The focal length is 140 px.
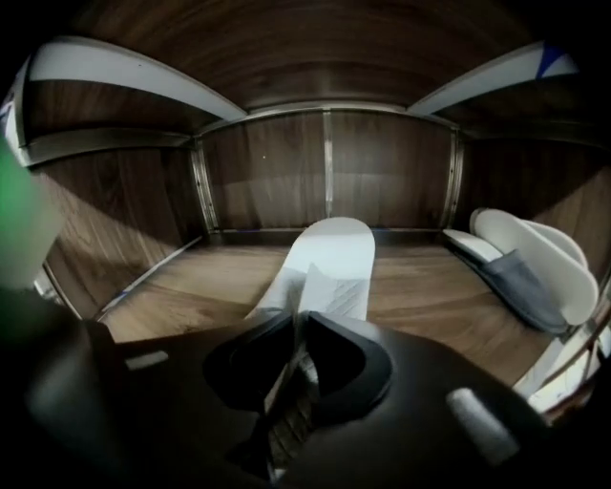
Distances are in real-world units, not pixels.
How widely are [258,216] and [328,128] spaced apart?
0.29 meters

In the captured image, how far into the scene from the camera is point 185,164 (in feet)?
1.01

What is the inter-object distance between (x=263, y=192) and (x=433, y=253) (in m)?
0.40

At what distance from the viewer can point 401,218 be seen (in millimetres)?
335

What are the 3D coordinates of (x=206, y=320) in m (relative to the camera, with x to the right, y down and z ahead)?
(-0.105, 0.086, 0.128)

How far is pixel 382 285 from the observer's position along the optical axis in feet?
0.53

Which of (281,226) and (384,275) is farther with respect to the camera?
(281,226)

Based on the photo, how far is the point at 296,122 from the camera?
0.917ft

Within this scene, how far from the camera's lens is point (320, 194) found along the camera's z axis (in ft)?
1.13

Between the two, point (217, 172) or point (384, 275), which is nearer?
point (384, 275)

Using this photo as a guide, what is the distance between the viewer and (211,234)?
39.7 centimetres

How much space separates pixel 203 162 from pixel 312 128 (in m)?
0.32

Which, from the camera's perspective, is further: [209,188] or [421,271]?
[209,188]

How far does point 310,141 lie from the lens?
0.970 feet

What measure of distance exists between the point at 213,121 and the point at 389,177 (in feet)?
1.49

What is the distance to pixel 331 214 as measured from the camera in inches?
14.23

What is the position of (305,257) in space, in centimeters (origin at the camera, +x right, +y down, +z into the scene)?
(0.2, 2.1, 18.8)
